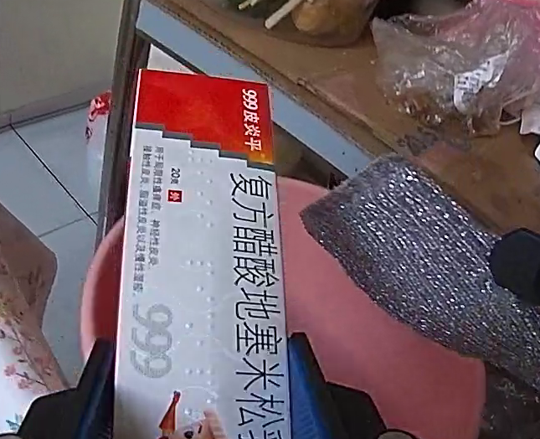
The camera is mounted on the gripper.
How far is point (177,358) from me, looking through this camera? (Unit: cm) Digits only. 10.7
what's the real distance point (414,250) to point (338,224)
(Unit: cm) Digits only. 2.9
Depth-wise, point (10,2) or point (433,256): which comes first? point (433,256)
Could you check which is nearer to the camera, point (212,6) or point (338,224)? point (338,224)
